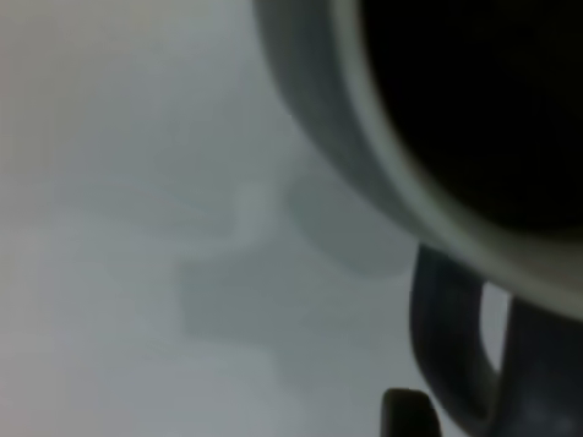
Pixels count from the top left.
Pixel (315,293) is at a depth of 19.5 centimetres.
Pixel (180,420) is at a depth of 20.2 centimetres.
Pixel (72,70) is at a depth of 17.3 centimetres.
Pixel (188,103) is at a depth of 17.8 centimetres.
